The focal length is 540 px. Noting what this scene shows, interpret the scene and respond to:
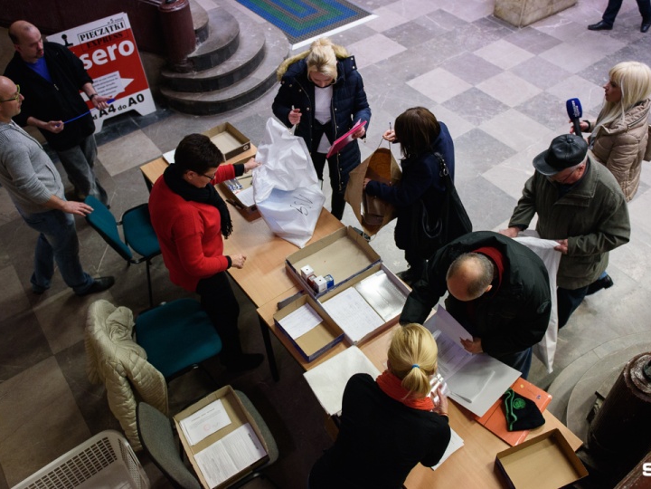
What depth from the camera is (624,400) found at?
8.70 ft

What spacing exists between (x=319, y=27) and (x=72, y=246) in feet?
16.0

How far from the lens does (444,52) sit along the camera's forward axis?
6.84m

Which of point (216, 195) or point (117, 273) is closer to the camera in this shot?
point (216, 195)

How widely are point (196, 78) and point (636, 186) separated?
4593 mm

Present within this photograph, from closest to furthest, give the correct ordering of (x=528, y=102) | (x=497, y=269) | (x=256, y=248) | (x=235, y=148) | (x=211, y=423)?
(x=497, y=269) → (x=211, y=423) → (x=256, y=248) → (x=235, y=148) → (x=528, y=102)

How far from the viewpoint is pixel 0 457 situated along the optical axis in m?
3.49

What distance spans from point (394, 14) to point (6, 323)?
244 inches

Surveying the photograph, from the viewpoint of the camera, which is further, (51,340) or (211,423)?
(51,340)

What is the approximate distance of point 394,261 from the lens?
449cm

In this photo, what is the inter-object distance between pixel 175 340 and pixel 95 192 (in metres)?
2.15

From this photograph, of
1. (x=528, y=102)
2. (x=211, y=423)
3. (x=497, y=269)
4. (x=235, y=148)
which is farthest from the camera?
(x=528, y=102)

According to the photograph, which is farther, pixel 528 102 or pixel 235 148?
pixel 528 102

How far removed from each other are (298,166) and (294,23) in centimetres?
463

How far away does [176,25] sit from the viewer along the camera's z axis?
18.8 ft

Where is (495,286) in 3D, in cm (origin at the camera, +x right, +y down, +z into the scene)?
(80, 20, 251)

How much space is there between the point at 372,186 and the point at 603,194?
51.1 inches

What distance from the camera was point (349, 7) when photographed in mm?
7772

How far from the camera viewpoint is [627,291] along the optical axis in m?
4.17

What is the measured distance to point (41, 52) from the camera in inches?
157

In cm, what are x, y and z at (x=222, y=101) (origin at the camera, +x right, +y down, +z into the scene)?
(-116, -161, 609)

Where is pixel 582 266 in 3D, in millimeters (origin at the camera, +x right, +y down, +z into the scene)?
(1521, 131, 3135)

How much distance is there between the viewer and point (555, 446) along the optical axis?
2.47 metres
